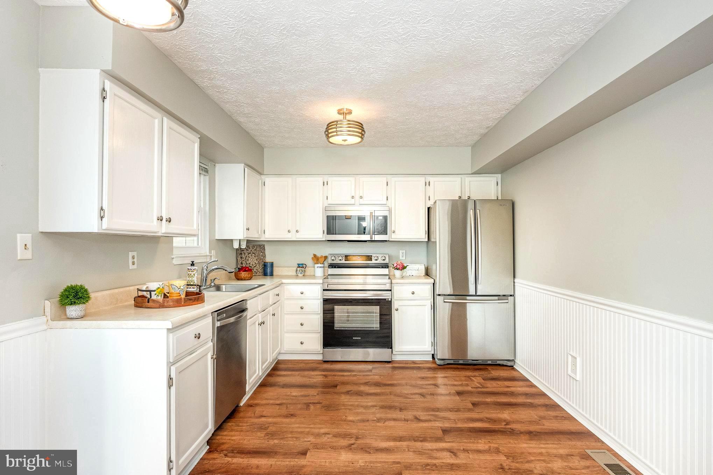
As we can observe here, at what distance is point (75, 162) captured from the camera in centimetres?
179

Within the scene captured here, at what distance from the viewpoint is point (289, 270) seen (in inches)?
192

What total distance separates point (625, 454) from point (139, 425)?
280cm

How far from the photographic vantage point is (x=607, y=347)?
2.46m

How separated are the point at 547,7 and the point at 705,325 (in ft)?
5.66

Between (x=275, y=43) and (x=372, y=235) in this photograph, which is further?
(x=372, y=235)

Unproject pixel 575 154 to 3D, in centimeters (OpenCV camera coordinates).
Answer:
(171, -65, 288)

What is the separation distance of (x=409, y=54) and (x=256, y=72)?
104cm

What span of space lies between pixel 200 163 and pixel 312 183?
1390 millimetres

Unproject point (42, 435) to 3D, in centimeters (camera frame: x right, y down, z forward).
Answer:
(-152, 96, 179)

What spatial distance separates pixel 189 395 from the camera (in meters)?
2.09

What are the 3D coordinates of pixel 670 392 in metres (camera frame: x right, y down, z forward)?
(1.67, 0.82, 1.96)

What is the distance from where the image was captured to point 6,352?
1608mm

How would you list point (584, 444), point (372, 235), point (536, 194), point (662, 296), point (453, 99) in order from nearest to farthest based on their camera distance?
point (662, 296), point (584, 444), point (453, 99), point (536, 194), point (372, 235)

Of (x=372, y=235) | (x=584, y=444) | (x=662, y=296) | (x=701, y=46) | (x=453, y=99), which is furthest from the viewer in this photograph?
(x=372, y=235)

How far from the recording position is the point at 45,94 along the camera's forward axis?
1813 mm

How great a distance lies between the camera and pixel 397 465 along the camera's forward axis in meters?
2.19

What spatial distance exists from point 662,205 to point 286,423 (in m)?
2.76

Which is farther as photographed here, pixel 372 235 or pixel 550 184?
pixel 372 235

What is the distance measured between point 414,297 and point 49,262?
10.6 ft

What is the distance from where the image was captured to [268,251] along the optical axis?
492 centimetres

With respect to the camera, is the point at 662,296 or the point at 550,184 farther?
the point at 550,184

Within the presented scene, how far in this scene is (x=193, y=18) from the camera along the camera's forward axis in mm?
1915
